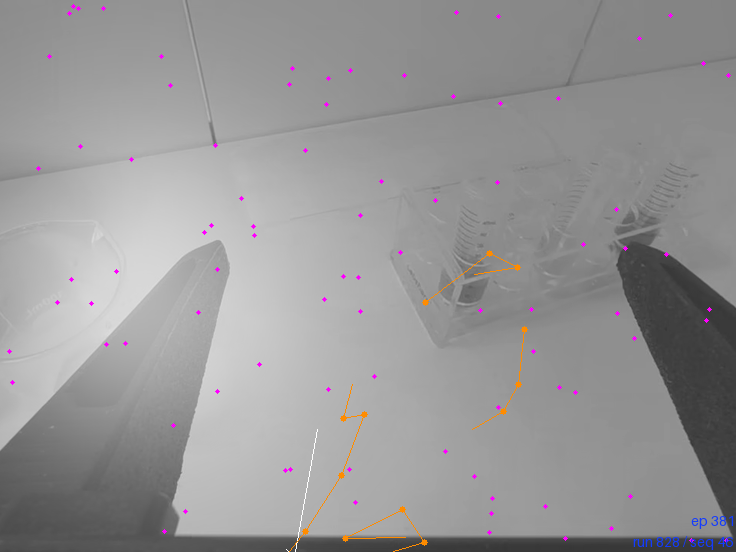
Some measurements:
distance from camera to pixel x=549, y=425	31.5 centimetres
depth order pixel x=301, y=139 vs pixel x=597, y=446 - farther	Pixel x=301, y=139
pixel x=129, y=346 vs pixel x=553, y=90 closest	Pixel x=129, y=346
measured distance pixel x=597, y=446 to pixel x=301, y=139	35.2 centimetres
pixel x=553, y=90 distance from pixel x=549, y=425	40.2 centimetres
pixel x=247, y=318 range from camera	35.0 centimetres
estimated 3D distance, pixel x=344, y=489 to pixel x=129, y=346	22.8 centimetres
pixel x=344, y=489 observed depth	28.5 centimetres
